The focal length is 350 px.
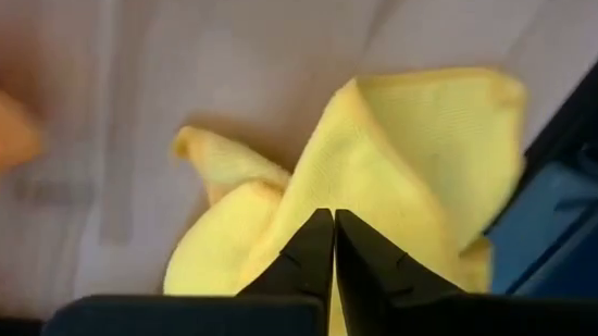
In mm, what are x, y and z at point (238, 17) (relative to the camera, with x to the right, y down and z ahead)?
(-25, -63, 147)

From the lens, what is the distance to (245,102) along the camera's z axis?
0.555 ft

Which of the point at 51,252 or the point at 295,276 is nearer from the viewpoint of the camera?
the point at 295,276

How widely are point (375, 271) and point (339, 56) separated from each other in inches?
4.67

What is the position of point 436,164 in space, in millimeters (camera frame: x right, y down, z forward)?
(72, -2, 184)

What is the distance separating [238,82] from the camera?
16.3cm

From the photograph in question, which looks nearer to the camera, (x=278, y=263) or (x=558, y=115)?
(x=278, y=263)

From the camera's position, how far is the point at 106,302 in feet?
0.113

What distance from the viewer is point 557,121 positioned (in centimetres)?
19.7

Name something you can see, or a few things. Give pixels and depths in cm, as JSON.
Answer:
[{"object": "towel", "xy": [421, 131], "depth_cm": 17.5}]

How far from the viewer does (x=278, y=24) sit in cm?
15.1

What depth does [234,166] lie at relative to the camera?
167 millimetres

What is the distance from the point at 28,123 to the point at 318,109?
12.2cm

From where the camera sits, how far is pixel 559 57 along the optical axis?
0.175 meters

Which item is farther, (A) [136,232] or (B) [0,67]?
(A) [136,232]

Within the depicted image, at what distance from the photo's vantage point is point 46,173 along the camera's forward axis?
177 millimetres

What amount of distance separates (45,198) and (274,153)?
12.3cm

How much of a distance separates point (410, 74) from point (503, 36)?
0.047m
